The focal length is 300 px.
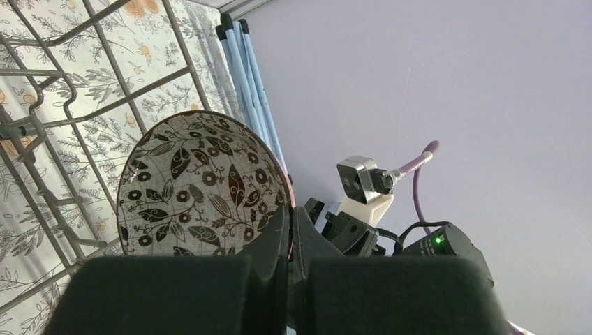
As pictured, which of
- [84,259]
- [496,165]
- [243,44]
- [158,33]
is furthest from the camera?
[496,165]

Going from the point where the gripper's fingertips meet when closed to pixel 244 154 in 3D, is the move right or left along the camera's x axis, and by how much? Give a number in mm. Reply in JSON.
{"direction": "left", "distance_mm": 31}

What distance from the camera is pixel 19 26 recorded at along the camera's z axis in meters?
0.272

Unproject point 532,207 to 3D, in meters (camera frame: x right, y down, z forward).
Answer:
(0.515, 0.081, 0.650)

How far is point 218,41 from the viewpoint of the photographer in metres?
0.592

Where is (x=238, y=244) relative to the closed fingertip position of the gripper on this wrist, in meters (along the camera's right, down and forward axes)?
(-0.037, 0.031, 0.051)

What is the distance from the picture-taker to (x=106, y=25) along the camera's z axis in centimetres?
35.8

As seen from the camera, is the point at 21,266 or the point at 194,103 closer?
the point at 21,266

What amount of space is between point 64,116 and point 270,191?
0.242 m

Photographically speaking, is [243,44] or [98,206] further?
[243,44]

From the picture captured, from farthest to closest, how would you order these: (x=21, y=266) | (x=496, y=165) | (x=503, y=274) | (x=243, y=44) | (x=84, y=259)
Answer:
(x=503, y=274)
(x=496, y=165)
(x=243, y=44)
(x=84, y=259)
(x=21, y=266)

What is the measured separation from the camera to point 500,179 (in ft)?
2.132

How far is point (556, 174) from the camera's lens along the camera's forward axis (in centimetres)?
61.4

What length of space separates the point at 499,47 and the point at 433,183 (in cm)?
30.3

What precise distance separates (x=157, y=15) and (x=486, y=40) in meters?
0.587

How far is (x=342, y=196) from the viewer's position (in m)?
0.767

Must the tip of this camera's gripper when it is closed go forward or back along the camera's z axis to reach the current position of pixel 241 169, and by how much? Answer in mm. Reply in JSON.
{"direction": "forward", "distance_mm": 47}

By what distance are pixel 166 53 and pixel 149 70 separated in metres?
0.054

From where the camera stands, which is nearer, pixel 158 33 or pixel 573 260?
pixel 158 33

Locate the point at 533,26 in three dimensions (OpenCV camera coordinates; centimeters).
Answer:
(43.0, -26.4, 54.2)

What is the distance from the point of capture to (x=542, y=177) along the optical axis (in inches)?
24.55

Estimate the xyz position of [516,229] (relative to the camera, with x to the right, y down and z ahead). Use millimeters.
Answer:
(500, 135, 676)

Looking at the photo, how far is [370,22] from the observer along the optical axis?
61.4cm

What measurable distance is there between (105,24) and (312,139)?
1.562 ft

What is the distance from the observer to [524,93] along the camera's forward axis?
1.912 ft

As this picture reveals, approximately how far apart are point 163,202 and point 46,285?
0.448ft

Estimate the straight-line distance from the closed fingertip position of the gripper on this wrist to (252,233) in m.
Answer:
0.060
